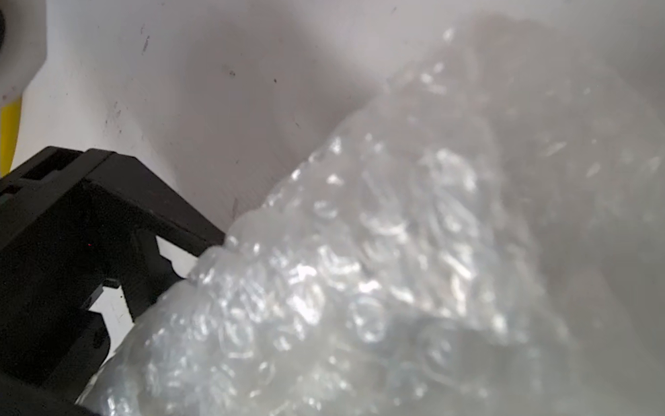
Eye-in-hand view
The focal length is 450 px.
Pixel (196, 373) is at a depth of 10.0 cm.
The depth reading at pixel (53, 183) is 14.6 cm.
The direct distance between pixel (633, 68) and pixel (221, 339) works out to 10.7 cm.
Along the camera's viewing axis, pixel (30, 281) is 13.4 cm out.
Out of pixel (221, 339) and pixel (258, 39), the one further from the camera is pixel (258, 39).
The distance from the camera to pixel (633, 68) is 10.2 cm.
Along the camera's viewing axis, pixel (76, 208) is 14.9 cm out.
